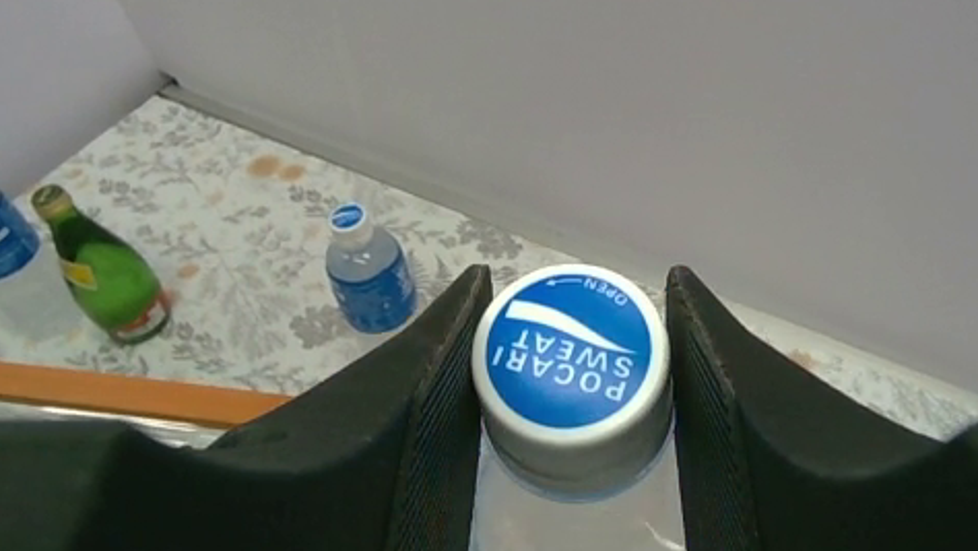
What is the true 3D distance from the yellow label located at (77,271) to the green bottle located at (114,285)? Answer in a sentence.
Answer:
The distance separating the yellow label located at (77,271) and the green bottle located at (114,285) is roughly 3.4 centimeters.
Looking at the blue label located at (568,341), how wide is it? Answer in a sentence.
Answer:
The breadth of the blue label located at (568,341) is about 2.4 centimeters.
